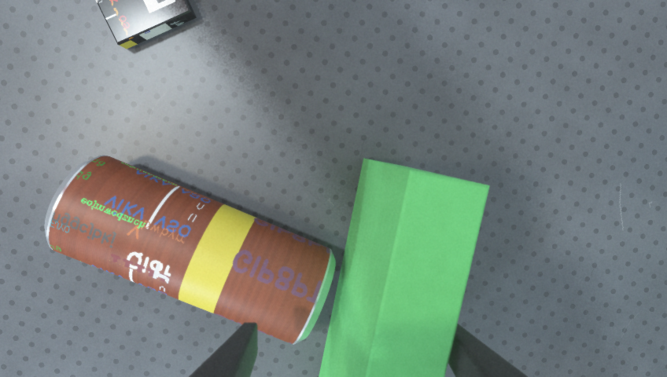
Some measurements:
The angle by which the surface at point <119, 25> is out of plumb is 90 deg.
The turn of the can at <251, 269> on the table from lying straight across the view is 24 deg.
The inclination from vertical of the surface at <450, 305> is 90 deg.
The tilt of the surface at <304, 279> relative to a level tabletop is 31 deg.
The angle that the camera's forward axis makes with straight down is 7 deg.
